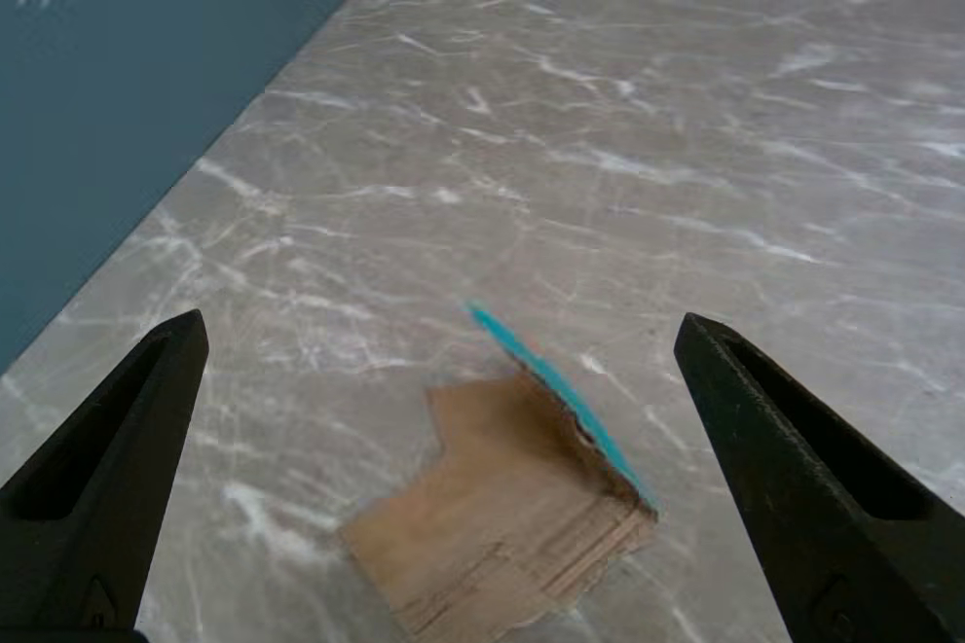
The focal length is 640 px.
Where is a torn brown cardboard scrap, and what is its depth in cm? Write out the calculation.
Location: (482, 548)
Endpoints: (383, 596), (578, 433)
Size in the image = √((578 - 383)² + (596 - 433)²) = 254 px
Physical size ≈ 7.1 cm
Distance = focal length × physical size / size in the image = 640 × 7.1 / 254 = 17.9 cm
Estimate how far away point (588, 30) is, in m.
0.305
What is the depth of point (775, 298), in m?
0.199
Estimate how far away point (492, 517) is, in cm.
17.2
